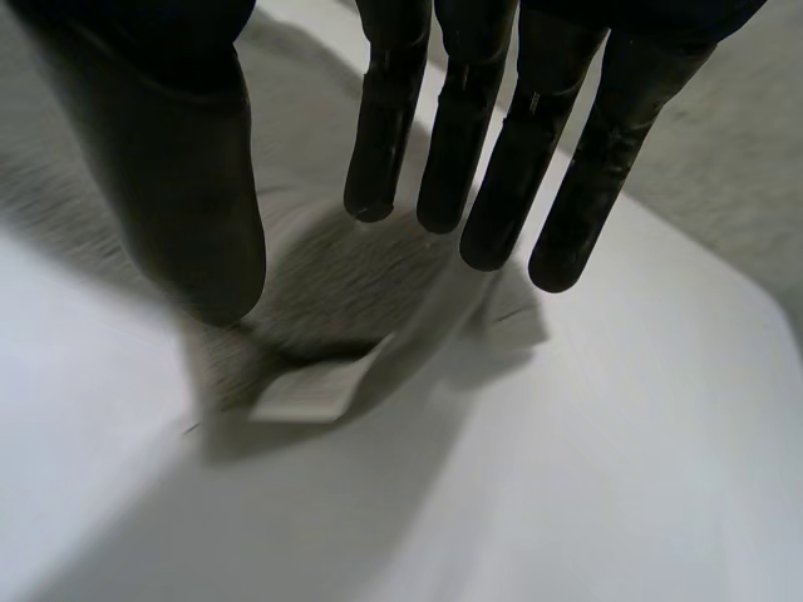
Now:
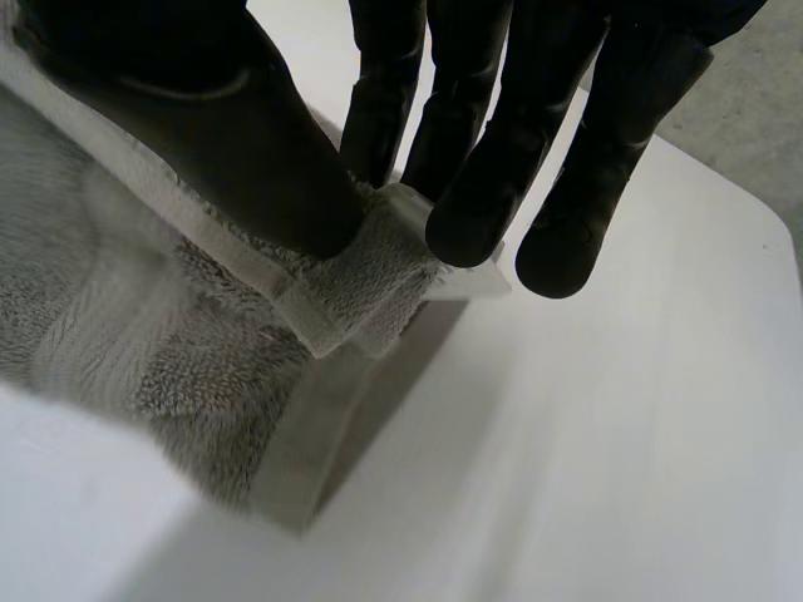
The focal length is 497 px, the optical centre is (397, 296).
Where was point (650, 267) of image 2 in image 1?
[685, 341]
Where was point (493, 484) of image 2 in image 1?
[603, 539]
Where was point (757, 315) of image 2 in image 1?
[776, 388]
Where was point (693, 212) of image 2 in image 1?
[707, 292]
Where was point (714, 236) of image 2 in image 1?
[728, 314]
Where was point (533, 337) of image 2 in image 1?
[609, 403]
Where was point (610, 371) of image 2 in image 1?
[674, 436]
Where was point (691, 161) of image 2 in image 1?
[696, 245]
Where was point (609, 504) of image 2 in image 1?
[698, 562]
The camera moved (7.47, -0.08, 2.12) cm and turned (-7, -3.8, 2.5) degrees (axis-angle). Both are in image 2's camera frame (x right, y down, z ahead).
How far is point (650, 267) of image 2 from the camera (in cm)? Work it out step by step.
Match in image 1: (685, 341)
Lens distortion: small
Corrected for the turn = (685, 341) rotated by (7, 3.8, -2.5) degrees = (731, 267)
Disparity in x = 731 - 650 = 81 px
Pixels from centre = 731 - 397 = 334 px
Depth = (focal length * move right - pixels from centre * move ahead) / disparity = (497 * 7.47 - 334 * 2.12) / 81 = (3712.59 - 708.08) / 81 = 3004.51 / 81 = 37.1 cm
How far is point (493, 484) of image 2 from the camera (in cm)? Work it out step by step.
Match in image 1: (603, 539)
Lens distortion: small
Corrected for the turn = (603, 539) rotated by (7, 3.8, -2.5) degrees = (640, 464)
Disparity in x = 640 - 493 = 147 px
Pixels from centre = 640 - 397 = 243 px
Depth = (focal length * move right - pixels from centre * move ahead) / disparity = (497 * 7.47 - 243 * 2.12) / 147 = (3712.59 - 515.16) / 147 = 3197.43 / 147 = 21.8 cm
